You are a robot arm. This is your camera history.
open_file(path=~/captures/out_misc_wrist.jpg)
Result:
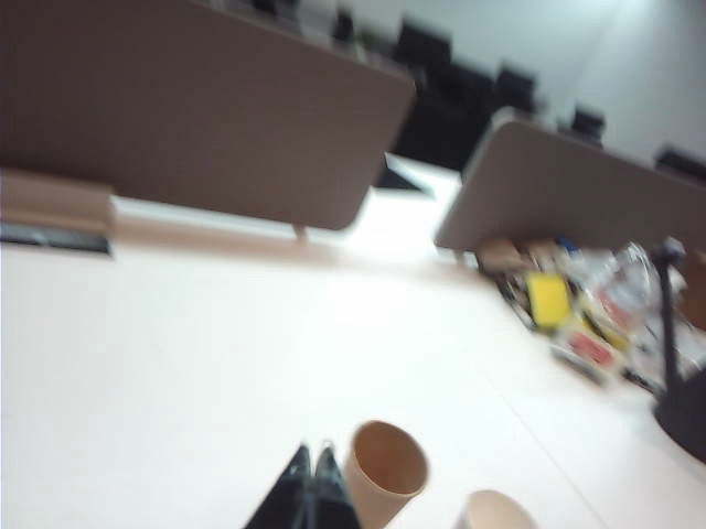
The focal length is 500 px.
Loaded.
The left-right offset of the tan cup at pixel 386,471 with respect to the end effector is 0.028 meters to the right.
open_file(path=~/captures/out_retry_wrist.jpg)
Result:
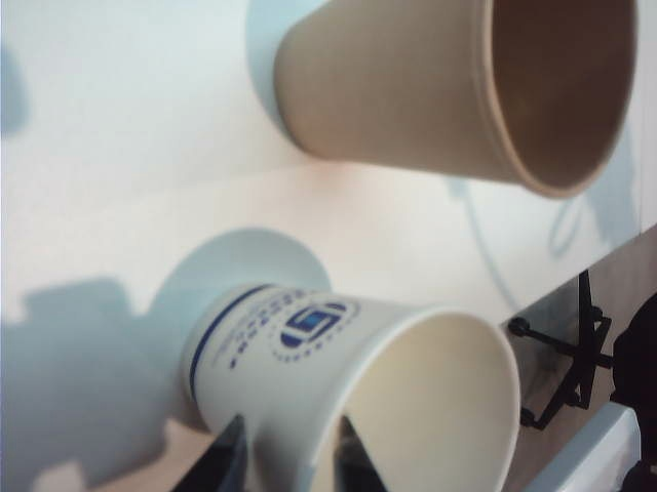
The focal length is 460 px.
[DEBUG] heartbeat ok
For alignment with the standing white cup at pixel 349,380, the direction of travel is right.
